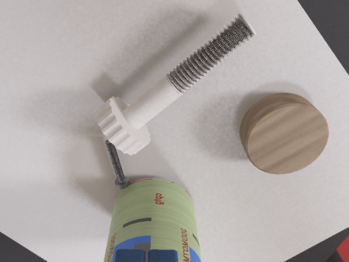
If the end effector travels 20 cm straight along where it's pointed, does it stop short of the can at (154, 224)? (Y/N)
N

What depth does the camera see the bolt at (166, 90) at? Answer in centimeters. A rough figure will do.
19

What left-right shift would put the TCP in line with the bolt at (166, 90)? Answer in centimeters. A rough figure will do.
right 1

